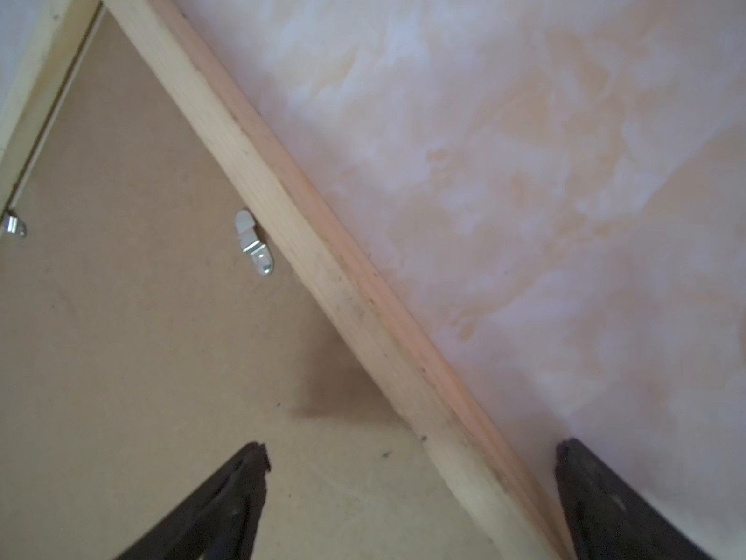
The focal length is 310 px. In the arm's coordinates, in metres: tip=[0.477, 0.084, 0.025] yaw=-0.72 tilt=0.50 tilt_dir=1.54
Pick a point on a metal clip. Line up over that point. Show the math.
Metal clip: at (251, 242)
Spot straight below the gripper: (418, 434)
Gap right in the picture ≈ -0.068 m
Gap up in the picture ≈ 0.062 m
Picture right, in the arm's axes = (cos(yaw), sin(yaw)) = (cos(-0.72), sin(-0.72)) = (0.752, -0.659)
Picture up, in the arm's axes = (-sin(yaw), cos(yaw)) = (0.659, 0.752)
Move = gap right * picture right + gap up * picture up = -0.068 * (0.752, -0.659) + 0.062 * (0.659, 0.752) = (-0.010, 0.091) m
New position = tip + move = (0.477, 0.084) + (-0.010, 0.091) = (0.467, 0.175) m
Distance to move = sqrt((-0.010)^2 + 0.091^2) = 0.092 m
Lined up before moving (within 0.02 m)? 0.092 >= 0.02, so no
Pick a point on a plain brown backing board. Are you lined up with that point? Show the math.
Plain brown backing board: at (142, 357)
Spot straight below the gripper: (418, 434)
Gap right in the picture ≈ -0.135 m
Gap up in the picture ≈ 0.012 m
Picture right, in the arm's axes = (cos(yaw), sin(yaw)) = (cos(-0.72), sin(-0.72)) = (0.752, -0.659)
Picture up, in the arm's axes = (-sin(yaw), cos(yaw)) = (0.659, 0.752)
Move = gap right * picture right + gap up * picture up = -0.135 * (0.752, -0.659) + 0.012 * (0.659, 0.752) = (-0.094, 0.098) m
New position = tip + move = (0.477, 0.084) + (-0.094, 0.098) = (0.383, 0.182) m
Distance to move = sqrt((-0.094)^2 + 0.098^2) = 0.136 m
Lined up (within 0.02 m)? 0.136 >= 0.02, so no
